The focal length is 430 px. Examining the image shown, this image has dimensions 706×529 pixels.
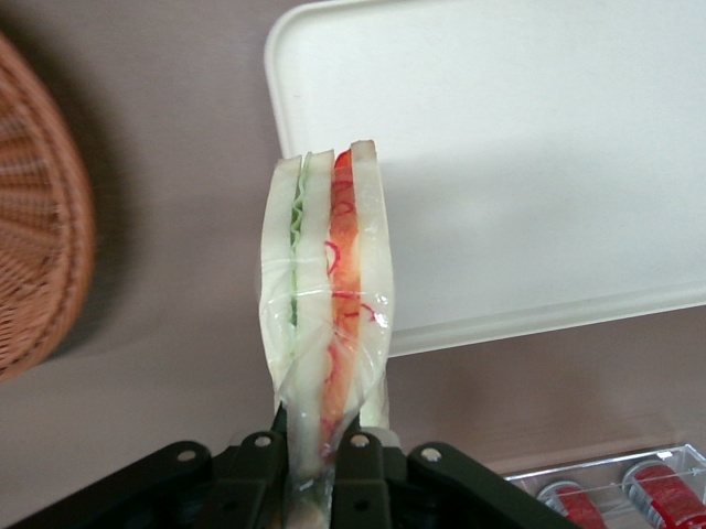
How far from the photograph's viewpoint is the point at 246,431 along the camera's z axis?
0.397 m

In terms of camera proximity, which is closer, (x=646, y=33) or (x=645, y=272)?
(x=646, y=33)

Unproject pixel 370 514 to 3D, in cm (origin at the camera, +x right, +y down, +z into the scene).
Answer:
(0.3, 4.7, 8.3)

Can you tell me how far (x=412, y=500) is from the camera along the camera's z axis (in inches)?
4.17

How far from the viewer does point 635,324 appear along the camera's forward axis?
1.247 ft

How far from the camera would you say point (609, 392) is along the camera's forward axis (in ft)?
1.330

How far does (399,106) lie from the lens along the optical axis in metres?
0.301

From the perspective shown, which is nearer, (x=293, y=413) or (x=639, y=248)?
(x=293, y=413)

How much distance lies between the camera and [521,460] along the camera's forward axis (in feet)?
1.408

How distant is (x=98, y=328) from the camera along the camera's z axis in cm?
34.9

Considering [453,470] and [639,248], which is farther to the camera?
[639,248]

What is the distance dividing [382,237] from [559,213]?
0.236 meters

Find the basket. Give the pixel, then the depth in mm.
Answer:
(39,231), 303 mm

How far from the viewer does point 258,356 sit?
0.369m

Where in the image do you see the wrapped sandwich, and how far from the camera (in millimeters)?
[325,321], 143 millimeters

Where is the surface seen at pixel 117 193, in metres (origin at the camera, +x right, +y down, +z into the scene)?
(-0.174, -0.056, 0.311)

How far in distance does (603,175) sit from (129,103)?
0.351 metres

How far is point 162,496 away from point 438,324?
0.291 m

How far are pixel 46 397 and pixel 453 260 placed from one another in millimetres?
369
